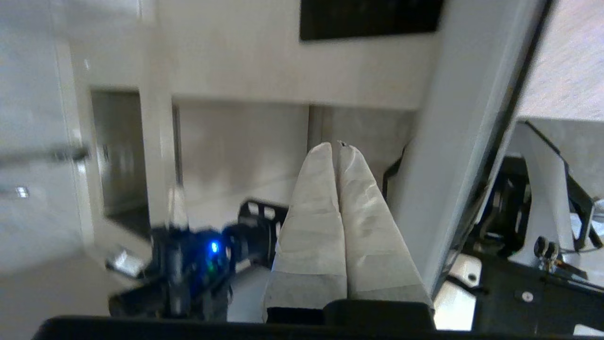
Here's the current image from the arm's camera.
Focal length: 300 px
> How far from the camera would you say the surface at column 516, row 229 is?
848 millimetres
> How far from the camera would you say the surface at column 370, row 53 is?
430 millimetres
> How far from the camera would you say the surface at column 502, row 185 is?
863 millimetres
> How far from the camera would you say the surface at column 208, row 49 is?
636 millimetres
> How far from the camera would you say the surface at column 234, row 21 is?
572 millimetres
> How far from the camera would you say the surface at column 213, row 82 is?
655 millimetres
